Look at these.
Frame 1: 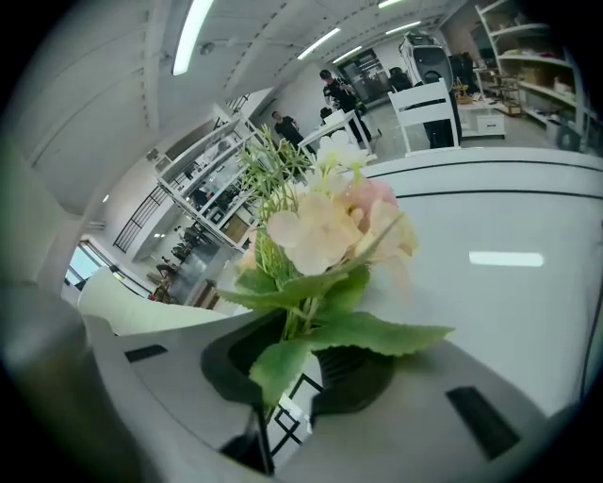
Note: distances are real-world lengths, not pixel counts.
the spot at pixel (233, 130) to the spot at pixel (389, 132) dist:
3.21 meters.
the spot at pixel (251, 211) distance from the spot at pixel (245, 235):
0.46 meters.
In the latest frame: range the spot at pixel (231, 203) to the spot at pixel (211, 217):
0.49 meters.
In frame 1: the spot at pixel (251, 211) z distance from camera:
2.55 meters.
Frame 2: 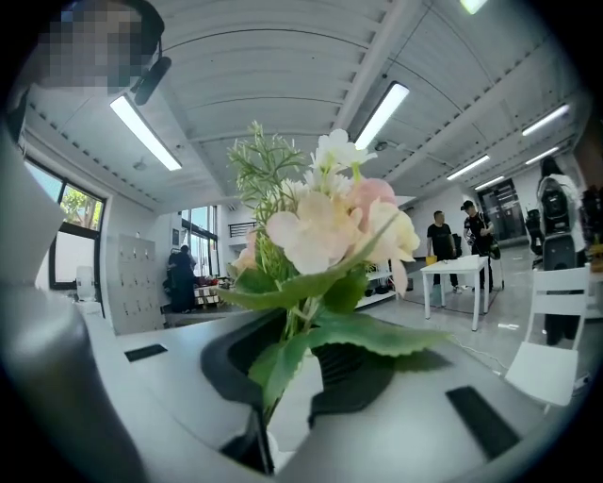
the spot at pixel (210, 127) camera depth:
1.32 meters.
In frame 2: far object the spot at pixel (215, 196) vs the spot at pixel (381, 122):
The spot at pixel (215, 196).
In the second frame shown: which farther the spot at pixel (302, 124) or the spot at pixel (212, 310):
The spot at pixel (212, 310).
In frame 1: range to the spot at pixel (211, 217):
2.15 meters.
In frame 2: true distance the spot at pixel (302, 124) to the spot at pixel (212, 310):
3.72 meters.
